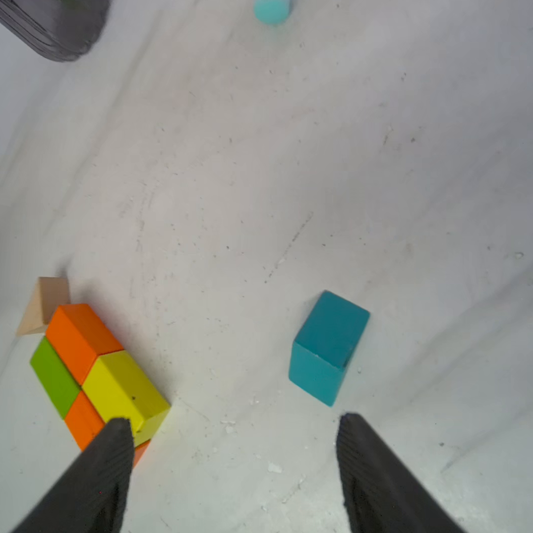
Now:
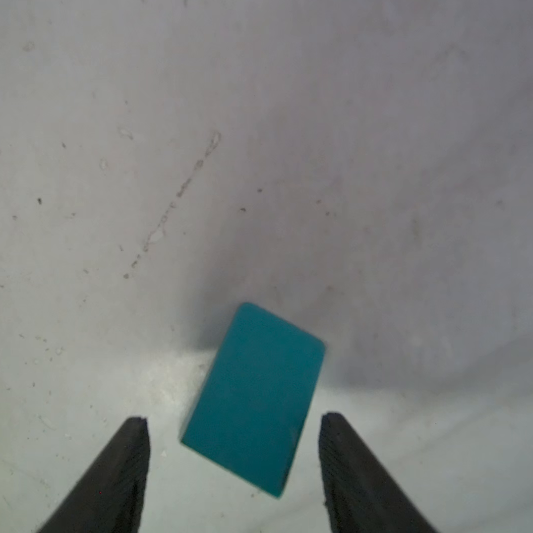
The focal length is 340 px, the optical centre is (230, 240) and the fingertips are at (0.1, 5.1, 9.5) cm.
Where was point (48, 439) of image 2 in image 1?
[212, 385]
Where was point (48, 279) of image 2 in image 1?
[226, 286]
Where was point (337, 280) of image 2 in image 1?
[372, 277]
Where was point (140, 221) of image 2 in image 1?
[274, 254]
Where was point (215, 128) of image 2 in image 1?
[310, 210]
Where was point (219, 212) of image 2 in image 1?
[312, 247]
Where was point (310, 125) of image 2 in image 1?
[354, 205]
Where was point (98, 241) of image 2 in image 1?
[253, 265]
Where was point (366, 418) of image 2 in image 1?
[397, 358]
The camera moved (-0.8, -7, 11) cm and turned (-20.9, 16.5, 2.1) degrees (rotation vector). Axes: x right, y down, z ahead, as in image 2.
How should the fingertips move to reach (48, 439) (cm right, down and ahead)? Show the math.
Match in image 1: (212, 385)
Lens distortion: small
With the camera's turn undone = (212, 385) rotated by (20.9, -16.5, -2.1) degrees = (117, 259)
Shift in y = 259 - 439 = -180 px
Pixels from centre = 259 - 240 = 19 px
Depth = (focal length * move down - pixels from centre * move ahead) / shift = (340 * (-7) - 19 * 11) / (-180) = (-2380 - 209) / (-180) = -2589 / (-180) = 14.4 cm
Right of the camera ≈ -7.7 cm
Down from the camera ≈ 7.9 cm
From the fingertips = (right, down, depth) - fingertips = (-7.7, 7.9, 14.4) - (0.1, 5.1, 9.5) = (-7.8, 2.8, 4.9) cm
Between the fingers? no
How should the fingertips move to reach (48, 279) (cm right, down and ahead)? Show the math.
Match in image 1: (226, 286)
Lens distortion: small
With the camera's turn undone = (226, 286) rotated by (20.9, -16.5, -2.1) degrees = (122, 161)
Shift in y = 161 - 279 = -118 px
Pixels from centre = 161 - 240 = -79 px
Depth = (focal length * move down - pixels from centre * move ahead) / shift = (340 * (-7) - (-79) * 11) / (-118) = (-2380 - (-869)) / (-118) = -1511 / (-118) = 12.8 cm
Right of the camera = (x - centre x) * depth / focal length = (48 - 230) * 12.8 / 340 = -6.9 cm
Down from the camera = (y - centre y) * depth / focal length = (279 - 240) * 12.8 / 340 = 1.5 cm
From the fingertips = (right, down, depth) - fingertips = (-6.9, 1.5, 12.8) - (0.1, 5.1, 9.5) = (-7.0, -3.6, 3.3) cm
Between the fingers? no
